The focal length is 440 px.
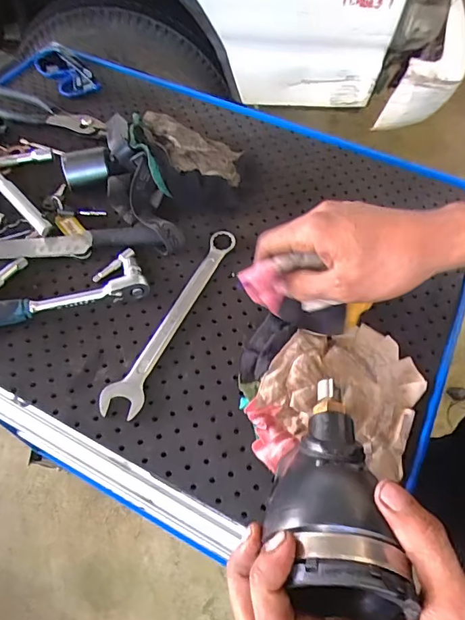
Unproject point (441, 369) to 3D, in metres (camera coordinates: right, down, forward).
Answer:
(0.187, 0.054, 0.397)

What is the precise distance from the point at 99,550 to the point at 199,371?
3.355 ft

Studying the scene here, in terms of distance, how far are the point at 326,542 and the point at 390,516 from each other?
0.037 metres

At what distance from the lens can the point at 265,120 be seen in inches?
23.60

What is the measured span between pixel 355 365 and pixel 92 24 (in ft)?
4.538

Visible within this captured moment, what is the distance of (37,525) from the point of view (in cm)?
122.5

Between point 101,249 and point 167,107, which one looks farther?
point 167,107

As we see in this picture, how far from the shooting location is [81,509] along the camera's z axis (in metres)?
1.230

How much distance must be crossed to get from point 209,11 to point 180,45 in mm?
341

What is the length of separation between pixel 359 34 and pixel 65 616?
5.534 ft

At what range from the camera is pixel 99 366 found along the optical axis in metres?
0.408

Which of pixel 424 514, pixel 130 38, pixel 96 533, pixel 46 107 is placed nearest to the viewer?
pixel 424 514

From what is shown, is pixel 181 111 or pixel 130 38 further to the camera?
pixel 130 38

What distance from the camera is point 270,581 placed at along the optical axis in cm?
21.2

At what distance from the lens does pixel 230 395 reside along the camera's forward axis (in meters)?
0.395

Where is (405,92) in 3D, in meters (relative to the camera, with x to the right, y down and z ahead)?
(0.512, -0.646, 1.311)

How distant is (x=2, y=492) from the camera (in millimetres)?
1267

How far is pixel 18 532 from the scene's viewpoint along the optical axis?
1.222 m

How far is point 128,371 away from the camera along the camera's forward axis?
1.318 ft

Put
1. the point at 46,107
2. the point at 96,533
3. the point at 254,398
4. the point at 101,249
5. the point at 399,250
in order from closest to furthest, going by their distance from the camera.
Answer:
the point at 399,250, the point at 254,398, the point at 101,249, the point at 46,107, the point at 96,533

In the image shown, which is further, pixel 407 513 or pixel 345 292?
pixel 345 292

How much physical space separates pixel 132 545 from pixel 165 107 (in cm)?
109.1

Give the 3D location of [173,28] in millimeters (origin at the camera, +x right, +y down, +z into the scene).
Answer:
(-166, -790, 1238)
